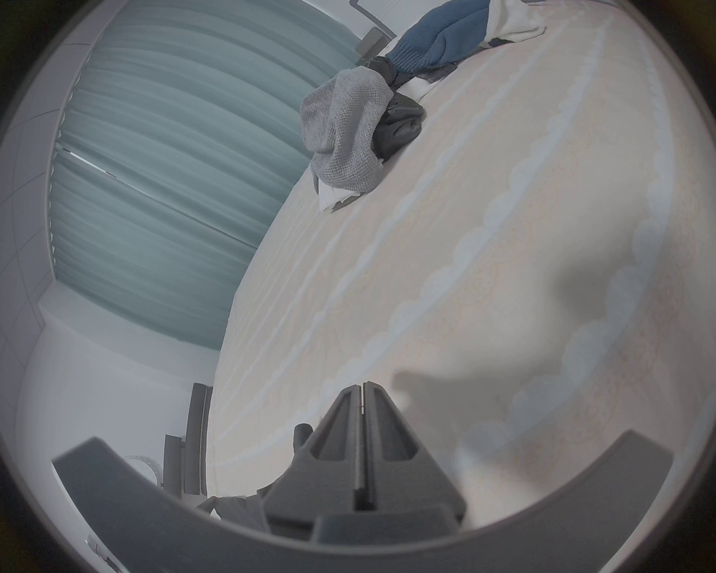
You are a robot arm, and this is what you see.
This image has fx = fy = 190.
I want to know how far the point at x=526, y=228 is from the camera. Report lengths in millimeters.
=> 76 mm
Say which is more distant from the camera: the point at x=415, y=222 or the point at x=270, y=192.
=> the point at x=270, y=192
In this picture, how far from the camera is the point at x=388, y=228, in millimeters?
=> 163 mm
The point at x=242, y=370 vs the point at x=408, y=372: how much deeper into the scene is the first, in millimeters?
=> 304 mm
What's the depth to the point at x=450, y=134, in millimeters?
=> 143 mm
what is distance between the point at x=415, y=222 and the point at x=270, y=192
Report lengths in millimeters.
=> 1373 mm
